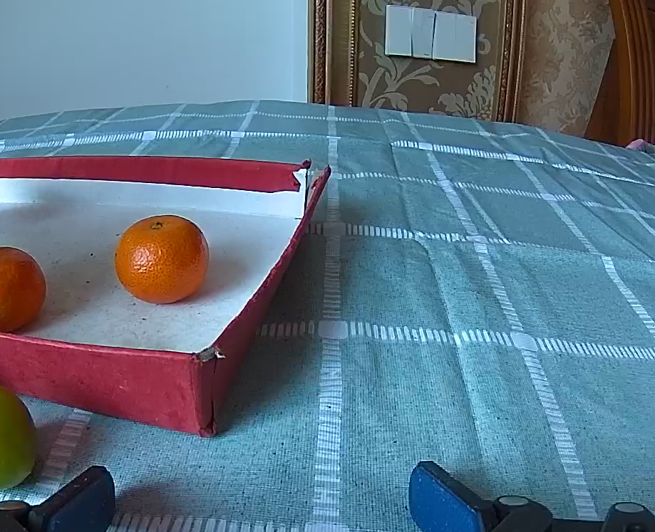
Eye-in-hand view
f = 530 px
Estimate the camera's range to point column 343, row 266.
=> About 11.1 inches
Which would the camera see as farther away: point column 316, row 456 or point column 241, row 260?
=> Point column 241, row 260
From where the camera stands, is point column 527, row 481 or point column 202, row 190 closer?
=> Point column 527, row 481
